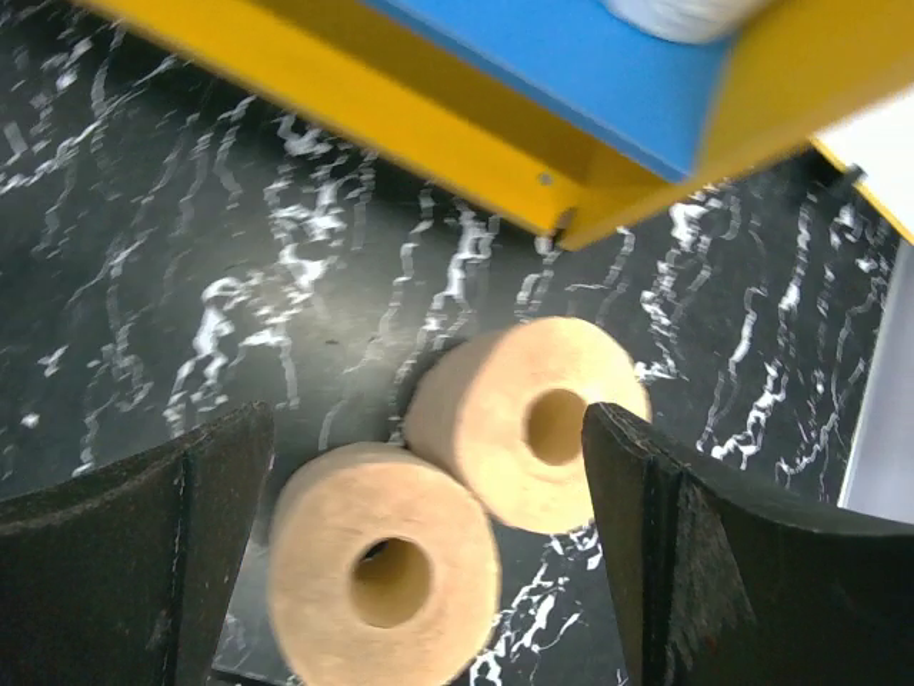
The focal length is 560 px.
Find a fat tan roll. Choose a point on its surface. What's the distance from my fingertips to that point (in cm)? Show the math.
Where the fingertips would meet: at (427, 411), depth ~ 14.9 cm
Fat tan roll: at (386, 582), depth ~ 28.8 cm
Forward = object depth - fingertip depth = 28.8 - 14.9 = 13.9 cm
Right of the fingertips ~ -2.9 cm
Down from the fingertips ~ 10.3 cm
Total distance = sqrt(forward**2 + right**2 + down**2) = sqrt(13.9**2 + (-2.9)**2 + 10.3**2) = 17.5 cm
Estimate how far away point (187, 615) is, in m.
0.098
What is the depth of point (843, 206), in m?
0.518
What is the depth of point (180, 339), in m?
0.334
